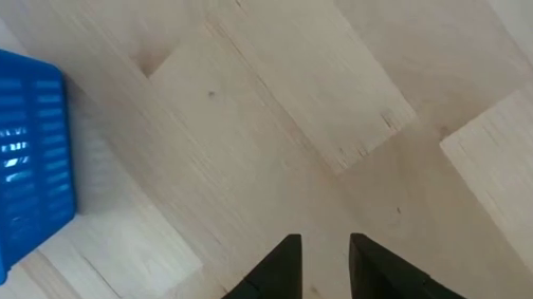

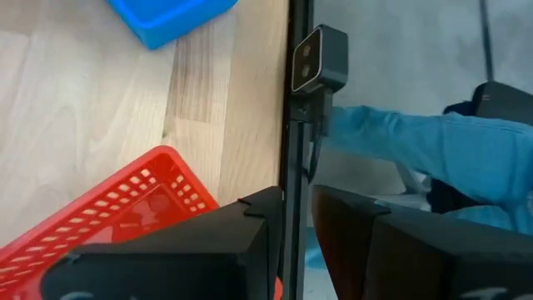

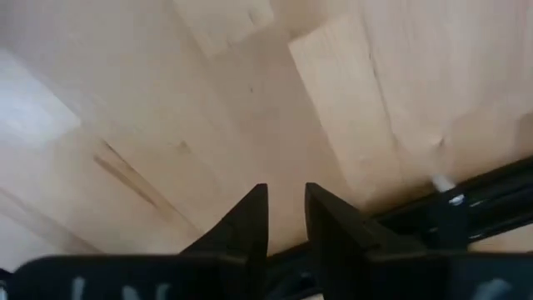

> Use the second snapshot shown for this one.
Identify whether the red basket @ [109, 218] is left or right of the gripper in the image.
Left.
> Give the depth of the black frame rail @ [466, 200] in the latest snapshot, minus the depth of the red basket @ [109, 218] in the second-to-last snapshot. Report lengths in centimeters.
7.7 cm.
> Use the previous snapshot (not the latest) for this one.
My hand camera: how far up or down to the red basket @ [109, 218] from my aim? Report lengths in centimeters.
4.5 cm down.
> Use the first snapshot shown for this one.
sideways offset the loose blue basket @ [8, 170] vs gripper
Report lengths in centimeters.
14.2 cm to the left.
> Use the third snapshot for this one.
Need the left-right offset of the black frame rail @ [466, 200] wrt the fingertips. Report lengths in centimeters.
17.9 cm to the right.
